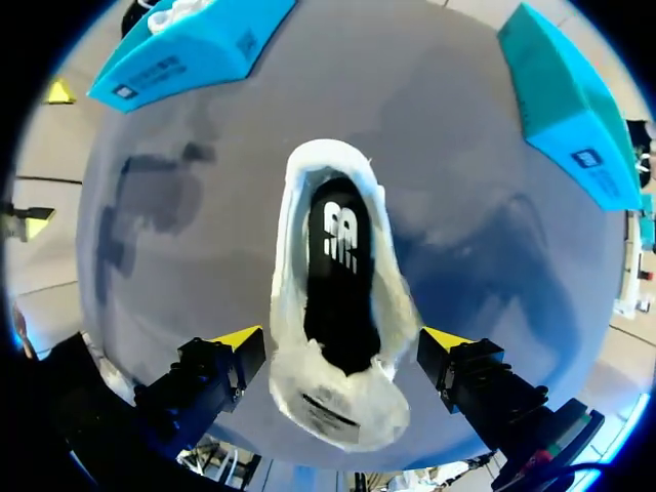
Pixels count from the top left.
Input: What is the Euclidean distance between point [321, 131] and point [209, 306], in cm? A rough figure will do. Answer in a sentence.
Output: The distance of point [321, 131] from point [209, 306] is about 25 centimeters.
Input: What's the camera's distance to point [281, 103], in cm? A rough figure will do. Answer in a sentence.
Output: Point [281, 103] appears at a camera distance of 21 centimeters.
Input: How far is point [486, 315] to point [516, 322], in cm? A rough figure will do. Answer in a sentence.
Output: The distance of point [486, 315] from point [516, 322] is about 7 centimeters.
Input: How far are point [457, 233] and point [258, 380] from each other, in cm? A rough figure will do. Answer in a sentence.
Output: Going straight from point [457, 233] to point [258, 380] covers 31 centimeters.
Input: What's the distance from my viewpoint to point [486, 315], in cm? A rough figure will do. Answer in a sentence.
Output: Relative to the camera, point [486, 315] sits at a depth of 23 centimeters.
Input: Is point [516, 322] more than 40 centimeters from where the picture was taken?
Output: Nope
